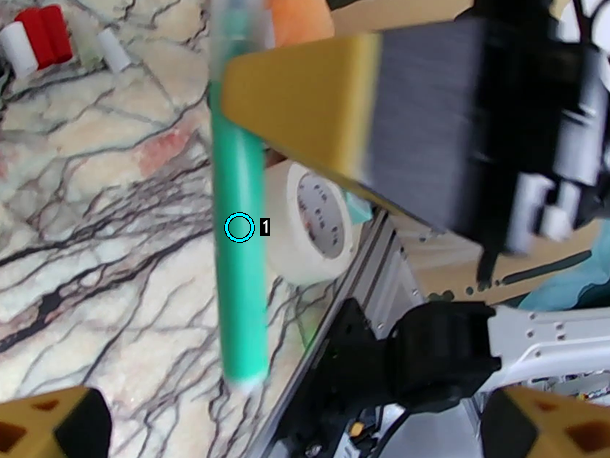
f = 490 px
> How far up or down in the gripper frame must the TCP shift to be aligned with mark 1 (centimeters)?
1.1 cm up
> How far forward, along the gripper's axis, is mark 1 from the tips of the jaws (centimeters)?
About 5.1 cm
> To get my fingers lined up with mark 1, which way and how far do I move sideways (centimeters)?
0.9 cm to the left
